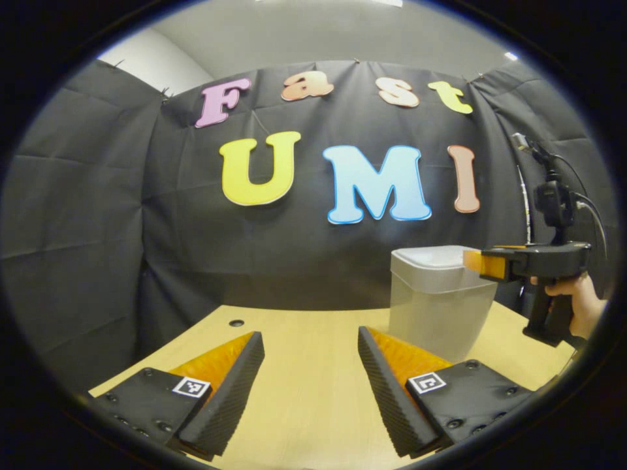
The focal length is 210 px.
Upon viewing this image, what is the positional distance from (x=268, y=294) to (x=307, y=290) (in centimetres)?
16.5

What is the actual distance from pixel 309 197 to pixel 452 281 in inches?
23.43

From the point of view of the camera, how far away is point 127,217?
29.69 inches

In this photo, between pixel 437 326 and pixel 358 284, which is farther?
pixel 358 284

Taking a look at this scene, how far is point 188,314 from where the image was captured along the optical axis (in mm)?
856

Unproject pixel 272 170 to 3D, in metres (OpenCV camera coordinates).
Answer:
(-0.163, -0.293, 0.787)

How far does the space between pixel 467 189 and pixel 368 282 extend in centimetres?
64.3

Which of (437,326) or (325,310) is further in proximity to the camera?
(325,310)

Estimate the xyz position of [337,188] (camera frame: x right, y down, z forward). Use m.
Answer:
(0.093, -0.197, 0.764)

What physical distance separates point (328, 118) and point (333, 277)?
0.750 metres

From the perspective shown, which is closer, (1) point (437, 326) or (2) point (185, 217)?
(1) point (437, 326)

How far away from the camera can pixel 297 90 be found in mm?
763

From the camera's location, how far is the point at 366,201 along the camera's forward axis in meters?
0.757

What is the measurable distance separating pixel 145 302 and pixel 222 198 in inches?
32.06

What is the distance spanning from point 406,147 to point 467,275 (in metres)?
0.660

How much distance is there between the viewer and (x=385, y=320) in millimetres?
678

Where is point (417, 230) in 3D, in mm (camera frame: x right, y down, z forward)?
(408, -21, 746)

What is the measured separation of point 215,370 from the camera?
3.06 inches

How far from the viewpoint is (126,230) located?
73.8 centimetres

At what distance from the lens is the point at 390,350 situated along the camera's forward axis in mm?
102

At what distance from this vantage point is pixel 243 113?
2.593ft
